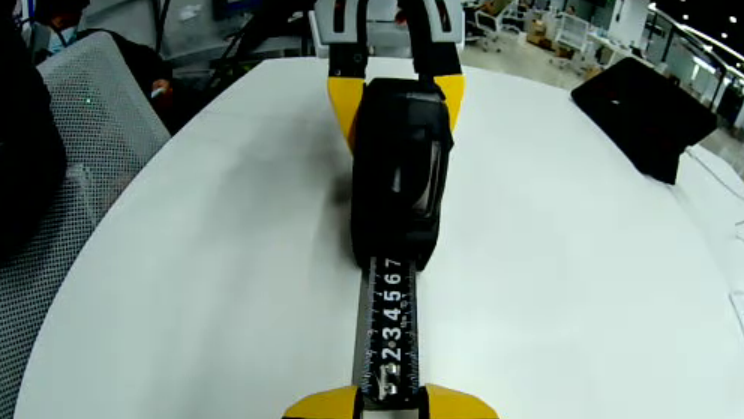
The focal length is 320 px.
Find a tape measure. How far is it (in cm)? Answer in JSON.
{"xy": [390, 347], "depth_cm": 13.1}
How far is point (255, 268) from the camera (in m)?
0.172
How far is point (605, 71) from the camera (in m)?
0.399
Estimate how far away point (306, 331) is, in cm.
14.8
